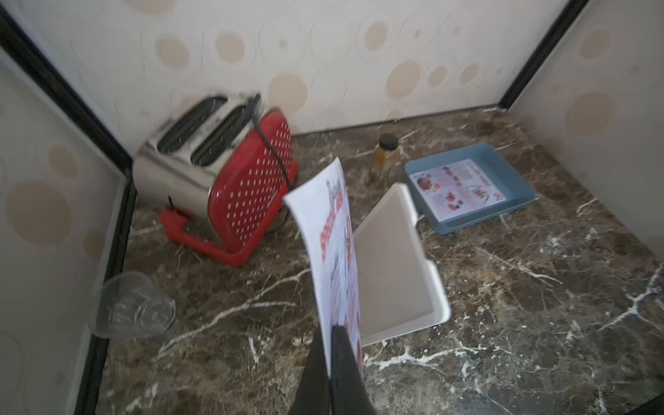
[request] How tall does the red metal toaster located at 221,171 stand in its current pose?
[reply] 20.5 centimeters
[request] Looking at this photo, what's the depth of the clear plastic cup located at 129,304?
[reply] 39.1 centimeters
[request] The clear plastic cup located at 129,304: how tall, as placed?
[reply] 7.8 centimeters
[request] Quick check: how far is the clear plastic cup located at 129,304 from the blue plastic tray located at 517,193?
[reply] 84.7 centimeters
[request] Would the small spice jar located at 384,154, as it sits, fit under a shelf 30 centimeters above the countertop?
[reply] yes
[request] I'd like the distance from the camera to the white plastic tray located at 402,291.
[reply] 28.7 centimeters
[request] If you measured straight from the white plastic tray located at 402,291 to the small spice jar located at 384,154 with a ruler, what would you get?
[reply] 31.7 centimeters
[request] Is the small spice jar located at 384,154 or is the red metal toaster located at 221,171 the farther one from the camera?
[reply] the small spice jar
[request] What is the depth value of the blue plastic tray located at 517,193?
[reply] 57.7 centimeters
